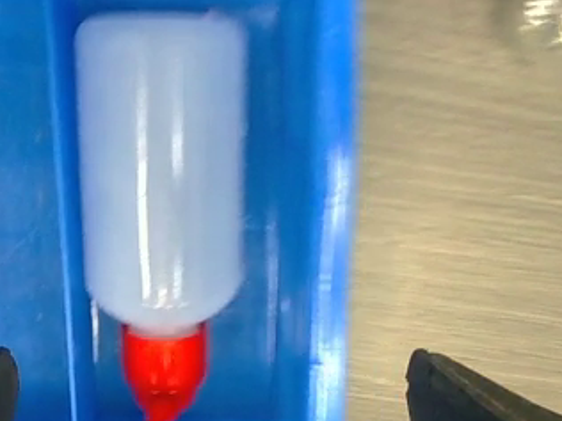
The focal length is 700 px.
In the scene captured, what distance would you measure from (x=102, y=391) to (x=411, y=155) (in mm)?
169

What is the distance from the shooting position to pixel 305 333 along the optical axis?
0.771 feet

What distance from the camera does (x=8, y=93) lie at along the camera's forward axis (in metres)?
0.276

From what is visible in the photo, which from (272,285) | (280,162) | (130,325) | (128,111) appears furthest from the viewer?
(272,285)

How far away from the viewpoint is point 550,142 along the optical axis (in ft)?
1.030

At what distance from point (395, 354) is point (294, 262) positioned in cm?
9.3

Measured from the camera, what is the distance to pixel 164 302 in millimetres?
244

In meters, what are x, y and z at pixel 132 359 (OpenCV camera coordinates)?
(-0.056, 0.057, 0.257)

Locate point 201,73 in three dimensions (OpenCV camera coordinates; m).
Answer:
(-0.026, -0.044, 0.232)

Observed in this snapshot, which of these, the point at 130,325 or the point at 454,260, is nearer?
the point at 130,325

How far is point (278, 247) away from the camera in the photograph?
0.301 m

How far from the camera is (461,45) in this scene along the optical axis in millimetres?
301

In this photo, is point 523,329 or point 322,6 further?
point 523,329

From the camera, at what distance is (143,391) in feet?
0.849

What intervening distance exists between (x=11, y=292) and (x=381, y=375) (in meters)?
0.170

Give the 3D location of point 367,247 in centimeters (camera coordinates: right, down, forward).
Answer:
(3.7, 1.7, 31.0)

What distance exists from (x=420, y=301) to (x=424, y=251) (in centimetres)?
2.3

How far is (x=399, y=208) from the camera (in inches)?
12.18

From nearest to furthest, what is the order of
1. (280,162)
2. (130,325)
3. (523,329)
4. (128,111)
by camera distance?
(128,111), (130,325), (280,162), (523,329)

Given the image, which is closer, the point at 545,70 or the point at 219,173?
the point at 219,173

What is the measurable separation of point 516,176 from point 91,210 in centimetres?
18.4

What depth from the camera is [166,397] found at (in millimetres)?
259

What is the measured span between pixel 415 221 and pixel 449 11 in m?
0.087
